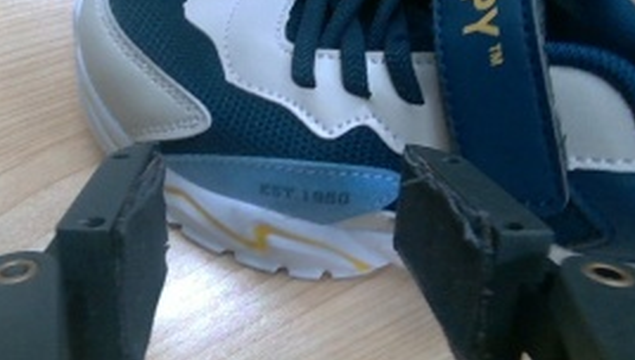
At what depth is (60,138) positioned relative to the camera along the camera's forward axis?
165mm

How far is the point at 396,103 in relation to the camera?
139 mm

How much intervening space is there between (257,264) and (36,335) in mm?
107

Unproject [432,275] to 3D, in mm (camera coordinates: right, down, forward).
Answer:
(21, 18, 98)

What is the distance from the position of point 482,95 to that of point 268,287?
0.277 feet

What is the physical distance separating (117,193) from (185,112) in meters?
0.059

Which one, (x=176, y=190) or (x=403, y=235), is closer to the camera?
(x=403, y=235)

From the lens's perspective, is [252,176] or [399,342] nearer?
[252,176]

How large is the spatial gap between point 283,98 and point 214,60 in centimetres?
2.3

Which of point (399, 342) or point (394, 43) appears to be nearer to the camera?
point (394, 43)

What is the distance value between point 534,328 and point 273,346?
9.1 centimetres

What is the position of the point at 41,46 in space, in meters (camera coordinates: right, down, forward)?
(-0.103, -0.050, 0.180)

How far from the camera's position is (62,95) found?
173 millimetres

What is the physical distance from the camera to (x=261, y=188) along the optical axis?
0.469 ft

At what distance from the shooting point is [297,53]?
0.141m

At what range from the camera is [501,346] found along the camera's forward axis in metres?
0.085

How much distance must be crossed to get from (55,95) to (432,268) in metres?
0.144

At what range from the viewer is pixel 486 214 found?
0.276 feet

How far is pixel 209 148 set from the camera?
0.139 metres

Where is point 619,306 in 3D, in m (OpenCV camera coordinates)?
(0.038, 0.016, 0.071)

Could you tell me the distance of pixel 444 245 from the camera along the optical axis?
0.094 m

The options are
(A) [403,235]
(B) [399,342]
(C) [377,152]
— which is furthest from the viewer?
(B) [399,342]

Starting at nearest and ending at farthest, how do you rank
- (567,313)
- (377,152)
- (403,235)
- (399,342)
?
(567,313) → (403,235) → (377,152) → (399,342)
